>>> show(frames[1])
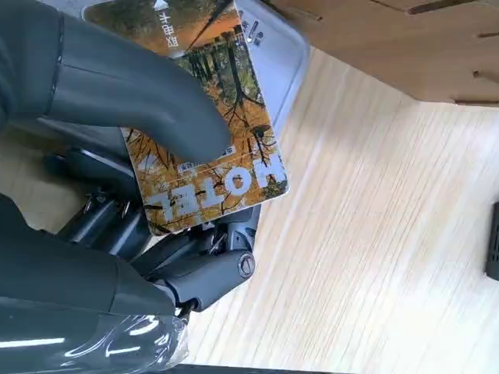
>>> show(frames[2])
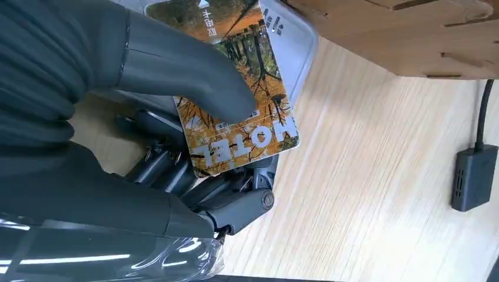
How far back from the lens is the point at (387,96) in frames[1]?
21.2 cm
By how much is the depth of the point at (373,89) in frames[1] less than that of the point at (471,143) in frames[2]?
7.9 cm
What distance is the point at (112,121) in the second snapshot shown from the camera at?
15.4 cm
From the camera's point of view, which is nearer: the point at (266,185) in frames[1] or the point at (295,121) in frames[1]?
the point at (266,185) in frames[1]
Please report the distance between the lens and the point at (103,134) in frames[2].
15.5 cm
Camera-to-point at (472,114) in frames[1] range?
25.5 cm
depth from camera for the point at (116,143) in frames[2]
15.9 cm
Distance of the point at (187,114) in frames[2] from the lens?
12.6 cm
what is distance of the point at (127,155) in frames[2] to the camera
16.3 cm
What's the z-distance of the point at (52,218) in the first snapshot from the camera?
15.5 cm
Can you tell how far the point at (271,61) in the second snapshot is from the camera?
12.6 cm
